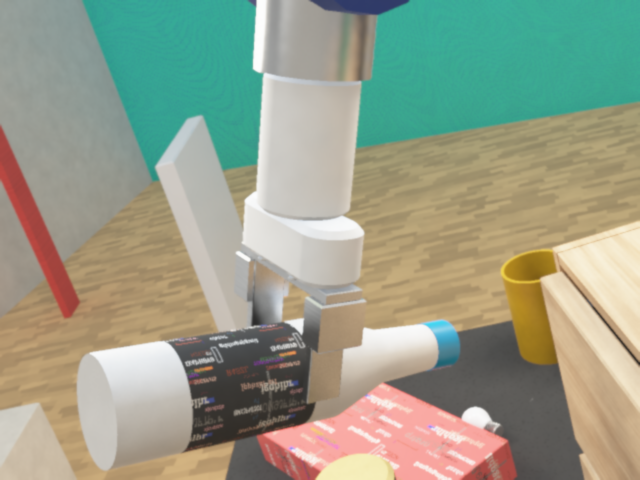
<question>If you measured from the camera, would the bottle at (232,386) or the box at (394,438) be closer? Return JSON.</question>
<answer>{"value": "bottle"}</answer>
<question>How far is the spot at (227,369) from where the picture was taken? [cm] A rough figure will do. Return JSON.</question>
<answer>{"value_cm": 49}</answer>
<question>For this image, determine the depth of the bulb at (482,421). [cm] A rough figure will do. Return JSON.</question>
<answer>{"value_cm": 90}</answer>
